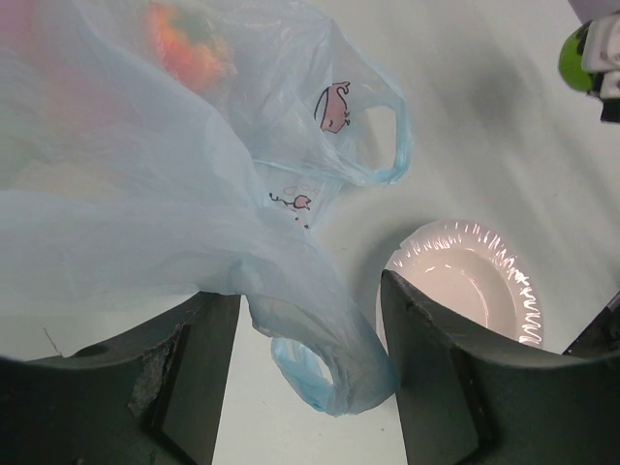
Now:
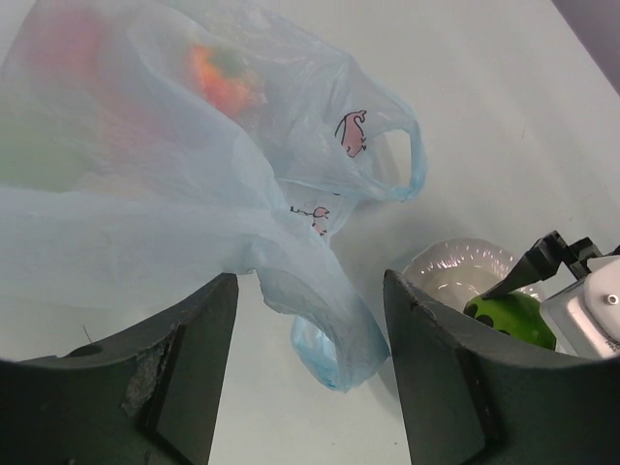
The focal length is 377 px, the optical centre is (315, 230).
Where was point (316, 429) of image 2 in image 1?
[302, 423]
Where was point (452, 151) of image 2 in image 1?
[438, 124]
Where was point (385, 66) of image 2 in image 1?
[366, 30]
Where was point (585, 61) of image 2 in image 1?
[573, 24]
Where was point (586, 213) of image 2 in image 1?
[570, 186]
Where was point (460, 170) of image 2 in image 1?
[446, 145]
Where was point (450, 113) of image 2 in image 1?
[436, 82]
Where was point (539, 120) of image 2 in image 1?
[525, 89]
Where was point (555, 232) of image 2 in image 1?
moved
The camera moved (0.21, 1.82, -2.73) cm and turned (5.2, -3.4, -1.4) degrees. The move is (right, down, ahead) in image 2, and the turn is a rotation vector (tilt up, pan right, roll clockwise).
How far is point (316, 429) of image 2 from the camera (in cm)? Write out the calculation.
Same point in image 1: (302, 423)
Lens distortion: small
With the camera's turn undone = (302, 423) rotated by (-5.2, 3.4, 1.4) degrees = (319, 468)
Parallax in y = 468 - 429 = 39 px
Pixels from centre = 468 - 230 = 238 px
Depth = (focal length · move down - pixels from centre · move ahead) / parallax = (377 · 1.82 - 238 · (-2.73)) / 39 = (686.14 - (-649.74)) / 39 = 1335.88 / 39 = 34.3 cm
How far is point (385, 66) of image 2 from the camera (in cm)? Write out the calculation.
Same point in image 1: (366, 30)
Lens distortion: small
With the camera's turn undone = (366, 30) rotated by (-5.2, 3.4, 1.4) degrees = (391, 72)
Parallax in x = 391 - 385 = 6 px, too small to triangulate
Depth ≈ 51.4 cm
